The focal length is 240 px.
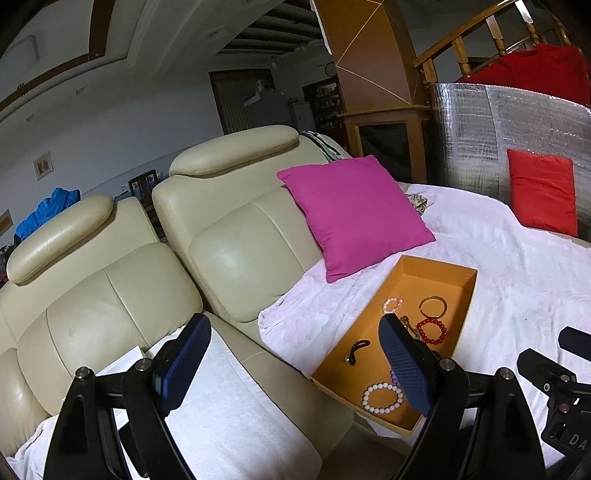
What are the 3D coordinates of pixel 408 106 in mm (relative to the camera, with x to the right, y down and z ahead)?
(510, -614, 860)

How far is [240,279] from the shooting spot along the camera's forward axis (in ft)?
1.990

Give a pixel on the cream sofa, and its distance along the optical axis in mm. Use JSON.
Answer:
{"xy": [236, 227], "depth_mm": 646}

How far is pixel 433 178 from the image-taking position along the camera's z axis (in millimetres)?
1074

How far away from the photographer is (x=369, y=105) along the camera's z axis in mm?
1008

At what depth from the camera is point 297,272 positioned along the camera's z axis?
25.85 inches

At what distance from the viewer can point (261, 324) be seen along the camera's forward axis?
57.2 centimetres

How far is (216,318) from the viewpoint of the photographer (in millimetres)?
658

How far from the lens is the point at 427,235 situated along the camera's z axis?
681mm

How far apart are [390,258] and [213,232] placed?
0.509 metres

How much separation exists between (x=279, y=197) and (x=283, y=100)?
4.373m

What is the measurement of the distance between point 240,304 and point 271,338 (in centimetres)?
13.0

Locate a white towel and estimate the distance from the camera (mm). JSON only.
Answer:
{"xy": [231, 418], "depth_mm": 315}

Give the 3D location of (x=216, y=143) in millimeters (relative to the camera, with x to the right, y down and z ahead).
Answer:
(-263, -328, 716)

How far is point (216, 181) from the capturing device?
718 mm

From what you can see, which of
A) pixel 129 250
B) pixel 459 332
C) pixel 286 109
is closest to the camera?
pixel 459 332

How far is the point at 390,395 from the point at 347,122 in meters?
1.219

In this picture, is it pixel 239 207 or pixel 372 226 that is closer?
pixel 372 226

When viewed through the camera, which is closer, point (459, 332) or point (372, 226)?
point (459, 332)
